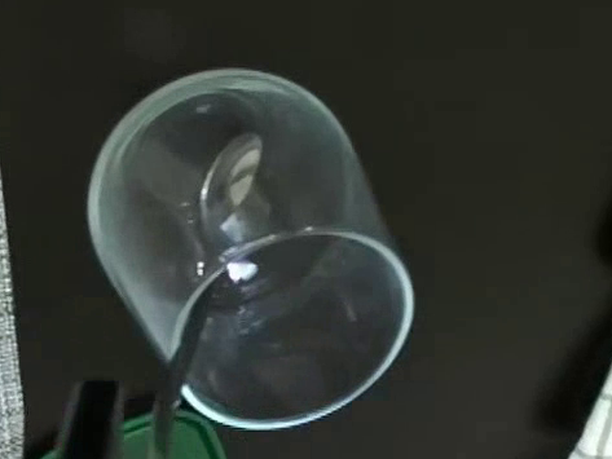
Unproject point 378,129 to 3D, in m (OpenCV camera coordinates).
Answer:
(0.026, -0.037, 0.368)

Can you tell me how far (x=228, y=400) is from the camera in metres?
0.262

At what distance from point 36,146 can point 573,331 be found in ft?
0.912

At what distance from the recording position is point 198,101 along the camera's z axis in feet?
1.006

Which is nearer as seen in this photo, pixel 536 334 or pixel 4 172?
pixel 4 172

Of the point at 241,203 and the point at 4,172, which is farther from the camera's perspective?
the point at 4,172

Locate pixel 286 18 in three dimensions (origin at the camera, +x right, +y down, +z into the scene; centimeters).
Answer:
(-0.7, -7.1, 33.0)

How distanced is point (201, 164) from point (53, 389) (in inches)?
5.55

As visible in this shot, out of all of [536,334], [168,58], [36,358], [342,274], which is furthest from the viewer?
[536,334]

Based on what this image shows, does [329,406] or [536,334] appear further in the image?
[536,334]

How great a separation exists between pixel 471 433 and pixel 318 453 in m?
0.084

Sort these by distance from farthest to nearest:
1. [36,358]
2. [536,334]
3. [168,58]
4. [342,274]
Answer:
[536,334] > [36,358] > [168,58] > [342,274]

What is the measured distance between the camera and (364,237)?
0.258m

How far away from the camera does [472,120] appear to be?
0.381 metres

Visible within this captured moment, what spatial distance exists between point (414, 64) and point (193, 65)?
83 mm

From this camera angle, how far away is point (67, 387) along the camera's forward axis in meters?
0.384

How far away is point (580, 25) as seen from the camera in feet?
1.229

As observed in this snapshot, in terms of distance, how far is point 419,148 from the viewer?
14.94 inches

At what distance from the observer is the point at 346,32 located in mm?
340

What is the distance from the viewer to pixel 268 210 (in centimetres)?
27.1

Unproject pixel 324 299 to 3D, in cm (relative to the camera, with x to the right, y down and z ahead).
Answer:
(0.5, 2.0, 26.7)

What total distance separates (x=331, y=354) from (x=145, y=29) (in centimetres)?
12.5

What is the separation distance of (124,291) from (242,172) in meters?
0.052
